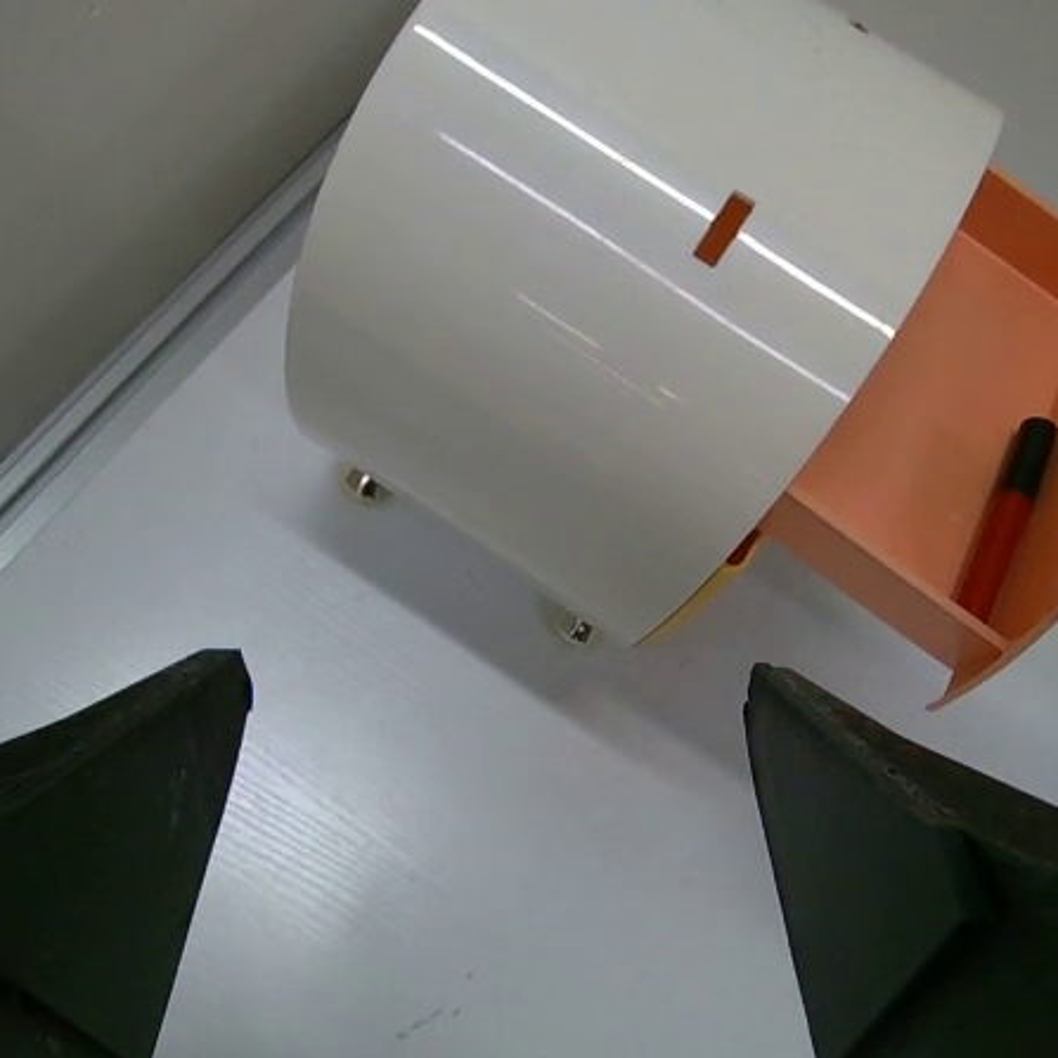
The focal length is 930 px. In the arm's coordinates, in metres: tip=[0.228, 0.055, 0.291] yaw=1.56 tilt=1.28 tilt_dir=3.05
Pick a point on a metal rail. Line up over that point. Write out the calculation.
Metal rail: at (31, 462)
Spot straight below the gripper: (341, 852)
Error right in the picture: about -0.160 m
Error up in the picture: about 0.174 m
Picture right, in the arm's axes = (cos(yaw), sin(yaw)) = (cos(1.56), sin(1.56)) = (0.011, 1.000)
Picture up, in the arm's axes = (-sin(yaw), cos(yaw)) = (-1.000, 0.011)
Move = error right * picture right + error up * picture up = -0.160 * (0.011, 1.000) + 0.174 * (-1.000, 0.011) = (-0.176, -0.158) m
New position = tip + move = (0.228, 0.055) + (-0.176, -0.158) = (0.052, -0.103) m
Distance to move = sqrt((-0.176)^2 + (-0.158)^2) = 0.237 m
Lined up before the move (within 0.02 m)? 0.237 >= 0.02, so no
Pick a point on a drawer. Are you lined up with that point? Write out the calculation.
Drawer: at (907, 427)
Spot straight below the gripper: (341, 852)
Error right in the picture: about 0.174 m
Error up in the picture: about 0.137 m
Picture right, in the arm's axes = (cos(yaw), sin(yaw)) = (cos(1.56), sin(1.56)) = (0.011, 1.000)
Picture up, in the arm's axes = (-sin(yaw), cos(yaw)) = (-1.000, 0.011)
Move = error right * picture right + error up * picture up = 0.174 * (0.011, 1.000) + 0.137 * (-1.000, 0.011) = (-0.135, 0.176) m
New position = tip + move = (0.228, 0.055) + (-0.135, 0.176) = (0.093, 0.231) m
Distance to move = sqrt((-0.135)^2 + 0.176^2) = 0.222 m
Lined up (within 0.02 m)? 0.222 >= 0.02, so no
